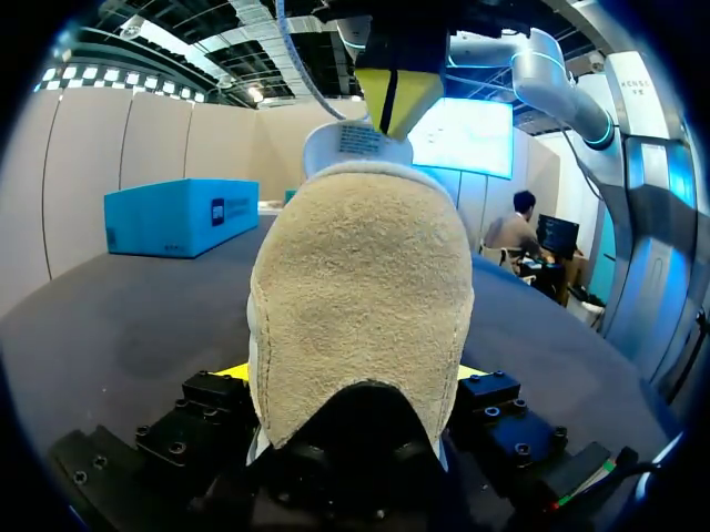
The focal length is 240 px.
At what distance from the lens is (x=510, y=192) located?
181.0 cm

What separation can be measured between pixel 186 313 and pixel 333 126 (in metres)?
0.21

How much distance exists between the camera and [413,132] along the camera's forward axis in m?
1.70

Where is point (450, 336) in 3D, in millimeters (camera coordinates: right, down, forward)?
(32, 21, 69)

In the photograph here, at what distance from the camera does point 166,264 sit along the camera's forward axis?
1.007 ft

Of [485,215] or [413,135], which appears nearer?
[413,135]

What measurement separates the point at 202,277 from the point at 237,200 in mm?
304

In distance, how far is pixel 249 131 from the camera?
2.22m

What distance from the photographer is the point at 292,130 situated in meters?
2.18

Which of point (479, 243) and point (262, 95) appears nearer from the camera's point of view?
point (479, 243)

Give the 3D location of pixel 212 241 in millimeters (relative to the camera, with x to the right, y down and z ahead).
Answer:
(-282, -61, 409)

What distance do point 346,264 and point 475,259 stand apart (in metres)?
0.54

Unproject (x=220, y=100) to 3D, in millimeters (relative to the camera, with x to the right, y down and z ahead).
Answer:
(-2967, -3841, 3567)

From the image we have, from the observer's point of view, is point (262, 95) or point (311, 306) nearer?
point (311, 306)

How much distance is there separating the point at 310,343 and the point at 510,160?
195.2cm

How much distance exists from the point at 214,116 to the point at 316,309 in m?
2.87

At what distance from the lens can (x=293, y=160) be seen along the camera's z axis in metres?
2.28

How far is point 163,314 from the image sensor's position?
7.09 inches

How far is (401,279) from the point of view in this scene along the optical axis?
68 millimetres

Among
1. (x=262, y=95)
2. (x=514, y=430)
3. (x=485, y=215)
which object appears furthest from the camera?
(x=262, y=95)

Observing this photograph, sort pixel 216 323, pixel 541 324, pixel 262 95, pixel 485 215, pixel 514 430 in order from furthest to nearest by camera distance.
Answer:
pixel 262 95
pixel 485 215
pixel 541 324
pixel 216 323
pixel 514 430

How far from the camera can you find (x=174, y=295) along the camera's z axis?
0.22 metres

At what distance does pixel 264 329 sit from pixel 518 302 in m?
0.36
